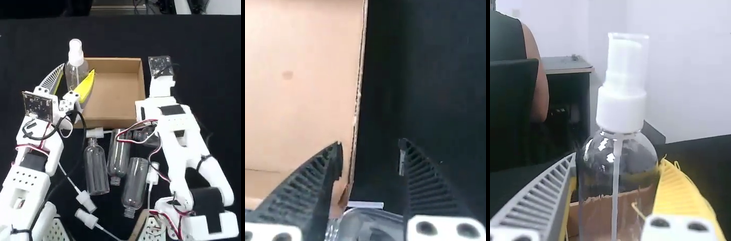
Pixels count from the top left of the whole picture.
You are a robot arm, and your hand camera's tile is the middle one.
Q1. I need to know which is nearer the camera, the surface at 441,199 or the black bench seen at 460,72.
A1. The surface at 441,199

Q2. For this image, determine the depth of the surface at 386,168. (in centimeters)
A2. 16.8 centimeters

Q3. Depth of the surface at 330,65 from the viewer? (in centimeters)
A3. 17.5 centimeters

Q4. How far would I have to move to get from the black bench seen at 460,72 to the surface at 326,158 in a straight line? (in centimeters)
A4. 10.9 centimeters

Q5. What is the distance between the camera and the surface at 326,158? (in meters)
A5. 0.117 meters

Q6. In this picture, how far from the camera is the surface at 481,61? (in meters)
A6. 0.165 meters

